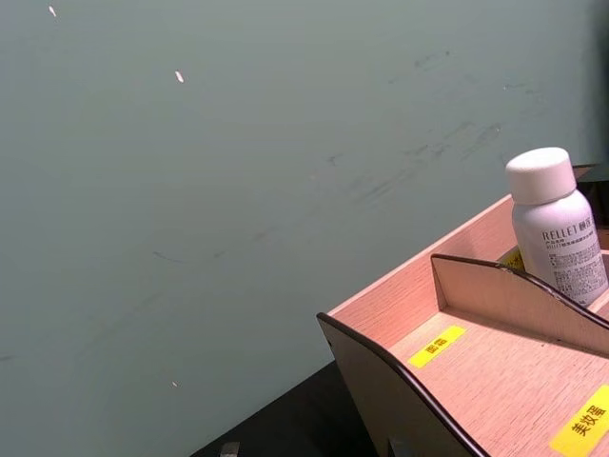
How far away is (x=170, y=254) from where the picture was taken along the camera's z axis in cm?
37.1

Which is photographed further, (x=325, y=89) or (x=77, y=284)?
(x=325, y=89)

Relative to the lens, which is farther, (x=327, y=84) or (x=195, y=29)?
(x=327, y=84)

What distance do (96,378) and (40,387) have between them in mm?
46

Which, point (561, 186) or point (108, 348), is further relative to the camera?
point (108, 348)

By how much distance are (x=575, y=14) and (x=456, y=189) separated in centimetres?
30.8

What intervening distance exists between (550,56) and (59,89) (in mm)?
592

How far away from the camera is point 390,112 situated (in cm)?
43.6

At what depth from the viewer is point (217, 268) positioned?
15.33 inches

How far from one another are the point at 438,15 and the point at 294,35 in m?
0.186

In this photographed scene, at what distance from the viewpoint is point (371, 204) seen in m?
0.443

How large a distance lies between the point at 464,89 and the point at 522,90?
0.100 meters

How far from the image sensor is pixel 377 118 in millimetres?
431

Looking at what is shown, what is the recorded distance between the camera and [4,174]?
1.034 ft

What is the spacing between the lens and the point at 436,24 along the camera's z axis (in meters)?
0.443

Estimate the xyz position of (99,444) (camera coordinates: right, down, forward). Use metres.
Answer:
(-0.206, 0.221, 0.371)

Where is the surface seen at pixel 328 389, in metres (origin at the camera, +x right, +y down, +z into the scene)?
(0.024, 0.176, 0.393)

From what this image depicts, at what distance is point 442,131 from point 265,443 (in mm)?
400

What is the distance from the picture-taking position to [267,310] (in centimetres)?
41.5

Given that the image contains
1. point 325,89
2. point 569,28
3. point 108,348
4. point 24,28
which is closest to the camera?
point 24,28

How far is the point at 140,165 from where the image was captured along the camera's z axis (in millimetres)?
351

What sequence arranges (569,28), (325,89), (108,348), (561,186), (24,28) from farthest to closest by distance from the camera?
(569,28) > (325,89) > (108,348) > (24,28) > (561,186)

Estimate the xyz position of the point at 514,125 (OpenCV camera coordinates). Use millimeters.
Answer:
(282, -132, 504)
